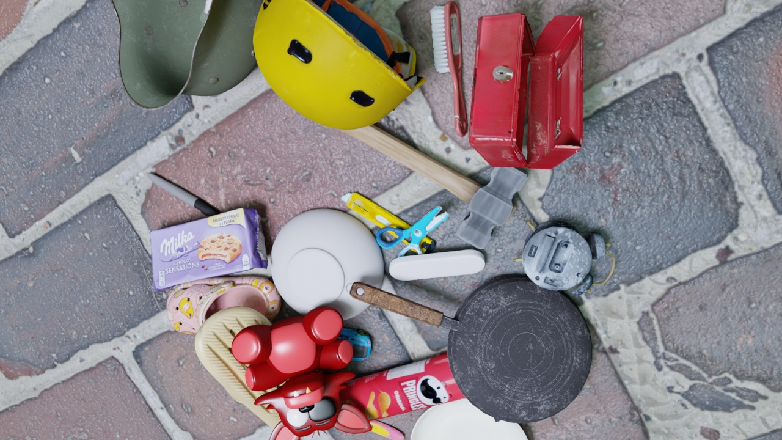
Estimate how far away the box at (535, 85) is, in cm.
66.0
